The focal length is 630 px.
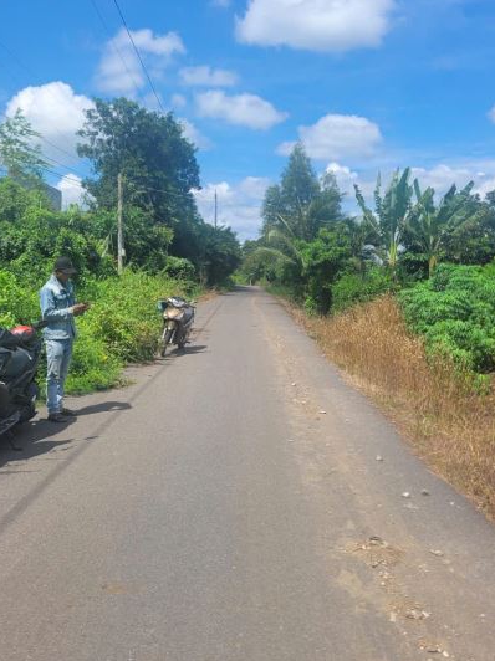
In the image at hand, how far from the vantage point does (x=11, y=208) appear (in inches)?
681

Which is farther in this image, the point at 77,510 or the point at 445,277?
the point at 445,277

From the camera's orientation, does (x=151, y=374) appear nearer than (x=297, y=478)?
No

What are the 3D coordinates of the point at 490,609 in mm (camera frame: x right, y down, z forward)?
(1257, 1443, 3289)

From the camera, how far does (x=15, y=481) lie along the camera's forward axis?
505 centimetres

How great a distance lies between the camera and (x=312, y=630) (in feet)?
10.0

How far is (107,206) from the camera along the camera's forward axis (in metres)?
36.2

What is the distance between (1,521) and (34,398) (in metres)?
2.47

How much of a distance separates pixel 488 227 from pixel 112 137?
22988 mm

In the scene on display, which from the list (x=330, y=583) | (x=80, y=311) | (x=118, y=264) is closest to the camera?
(x=330, y=583)

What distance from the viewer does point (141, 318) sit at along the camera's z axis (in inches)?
517

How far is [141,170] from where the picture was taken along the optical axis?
37.5 m

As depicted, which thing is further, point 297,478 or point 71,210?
point 71,210

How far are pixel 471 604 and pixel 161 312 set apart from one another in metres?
11.3

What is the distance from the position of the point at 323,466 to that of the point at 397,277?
568 inches

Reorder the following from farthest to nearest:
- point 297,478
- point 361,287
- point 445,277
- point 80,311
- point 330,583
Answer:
point 361,287, point 445,277, point 80,311, point 297,478, point 330,583

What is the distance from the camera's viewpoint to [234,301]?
135 feet

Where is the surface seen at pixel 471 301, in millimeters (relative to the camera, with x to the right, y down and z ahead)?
(4278, -562, 11964)

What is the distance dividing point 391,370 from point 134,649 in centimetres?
790

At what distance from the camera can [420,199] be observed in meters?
18.5

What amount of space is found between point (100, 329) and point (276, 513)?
738 cm

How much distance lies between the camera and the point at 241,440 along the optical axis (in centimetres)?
651

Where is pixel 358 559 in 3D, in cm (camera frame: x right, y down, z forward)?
(67, 139, 383)
